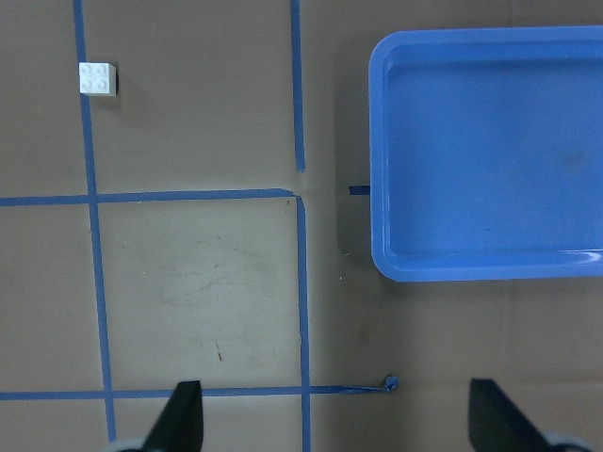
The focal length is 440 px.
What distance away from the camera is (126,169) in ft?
1.633

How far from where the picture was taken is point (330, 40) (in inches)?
18.91

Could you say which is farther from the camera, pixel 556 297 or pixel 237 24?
pixel 556 297

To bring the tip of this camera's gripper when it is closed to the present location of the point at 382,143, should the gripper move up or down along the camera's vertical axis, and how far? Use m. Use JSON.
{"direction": "up", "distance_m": 0.147}

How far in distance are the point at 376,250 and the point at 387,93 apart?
0.174 meters

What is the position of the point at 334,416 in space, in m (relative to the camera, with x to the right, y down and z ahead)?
(0.038, 0.229, 0.530)

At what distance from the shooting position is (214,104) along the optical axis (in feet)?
1.604

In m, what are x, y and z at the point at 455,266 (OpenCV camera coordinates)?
(0.167, 0.042, 0.481)

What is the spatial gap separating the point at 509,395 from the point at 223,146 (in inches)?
17.70

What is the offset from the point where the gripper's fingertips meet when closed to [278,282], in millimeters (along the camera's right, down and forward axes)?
(-42, 7, 351)

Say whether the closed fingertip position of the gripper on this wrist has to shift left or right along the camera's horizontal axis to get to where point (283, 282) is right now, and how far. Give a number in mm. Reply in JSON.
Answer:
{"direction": "left", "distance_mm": 37}

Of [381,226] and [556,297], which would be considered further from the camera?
[556,297]

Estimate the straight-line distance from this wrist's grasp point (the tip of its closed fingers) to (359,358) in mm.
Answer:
378

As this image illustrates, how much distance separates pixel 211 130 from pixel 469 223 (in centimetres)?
31.2

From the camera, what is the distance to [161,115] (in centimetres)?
49.1

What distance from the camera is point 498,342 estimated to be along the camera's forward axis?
51.8 cm

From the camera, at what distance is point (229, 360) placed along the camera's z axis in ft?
1.714

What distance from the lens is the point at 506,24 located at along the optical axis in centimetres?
47.7

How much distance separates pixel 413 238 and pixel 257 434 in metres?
0.303

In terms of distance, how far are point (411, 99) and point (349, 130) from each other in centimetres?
7.6

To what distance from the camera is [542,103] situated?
484 mm

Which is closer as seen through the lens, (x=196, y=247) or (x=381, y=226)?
(x=381, y=226)

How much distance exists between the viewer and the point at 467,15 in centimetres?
47.6

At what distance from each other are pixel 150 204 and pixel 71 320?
0.170 meters

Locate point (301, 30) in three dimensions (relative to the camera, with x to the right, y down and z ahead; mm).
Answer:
(-3, -217, 479)
